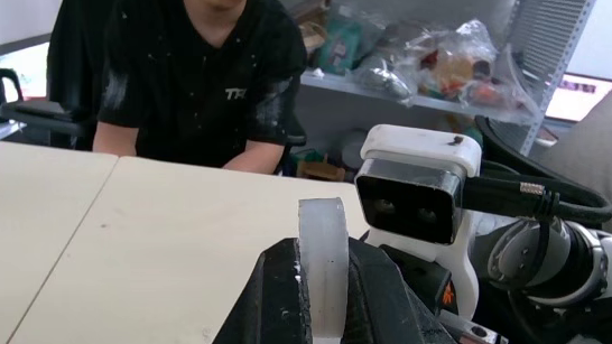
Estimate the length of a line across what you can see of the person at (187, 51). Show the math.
Actual size ≈ 39.5 cm
Edges: (106, 42), (305, 66)
Apparent size = √((305 − 106)² + (66 − 42)²) = 200 px
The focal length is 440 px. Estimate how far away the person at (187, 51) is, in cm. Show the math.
Distance from the camera = focal length × actual size / apparent size = 440 × 39.5 / 200 = 86.9 cm
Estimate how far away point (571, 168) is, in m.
0.889
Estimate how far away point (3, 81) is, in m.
1.281
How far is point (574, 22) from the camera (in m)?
1.308
